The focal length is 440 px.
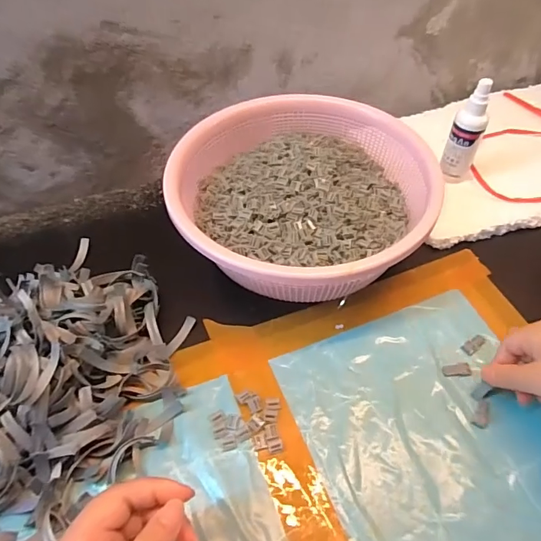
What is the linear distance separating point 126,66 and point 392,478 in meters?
0.491

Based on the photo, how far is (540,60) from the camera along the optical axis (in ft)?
2.205

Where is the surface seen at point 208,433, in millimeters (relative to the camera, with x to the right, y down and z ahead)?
(-52, 140, 385)

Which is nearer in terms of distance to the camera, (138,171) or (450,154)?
(450,154)

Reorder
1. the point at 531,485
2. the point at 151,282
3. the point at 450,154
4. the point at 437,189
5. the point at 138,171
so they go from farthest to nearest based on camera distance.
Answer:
the point at 138,171 > the point at 450,154 > the point at 151,282 > the point at 437,189 > the point at 531,485

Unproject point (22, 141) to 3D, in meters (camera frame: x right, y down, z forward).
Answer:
(-0.275, -0.145, 0.515)

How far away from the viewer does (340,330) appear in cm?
44.7

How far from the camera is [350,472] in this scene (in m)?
0.361

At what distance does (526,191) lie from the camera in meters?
0.555

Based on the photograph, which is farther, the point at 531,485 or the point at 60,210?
the point at 60,210

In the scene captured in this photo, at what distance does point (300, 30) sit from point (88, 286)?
376 millimetres

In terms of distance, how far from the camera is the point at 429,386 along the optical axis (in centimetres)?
40.5

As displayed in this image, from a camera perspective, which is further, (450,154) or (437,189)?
(450,154)

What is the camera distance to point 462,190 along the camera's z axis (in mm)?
546

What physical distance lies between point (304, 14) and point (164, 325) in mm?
386

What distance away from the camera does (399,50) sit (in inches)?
22.93

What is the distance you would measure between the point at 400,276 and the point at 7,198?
1.585 ft

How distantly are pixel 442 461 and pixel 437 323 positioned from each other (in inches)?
5.34

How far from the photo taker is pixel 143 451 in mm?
378

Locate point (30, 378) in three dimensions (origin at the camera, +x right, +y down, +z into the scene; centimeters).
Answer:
(-18.8, 8.6, 36.6)

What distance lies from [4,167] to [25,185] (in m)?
0.028

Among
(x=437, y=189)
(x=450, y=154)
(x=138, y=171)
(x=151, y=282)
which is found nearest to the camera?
(x=437, y=189)

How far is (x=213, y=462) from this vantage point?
372 millimetres
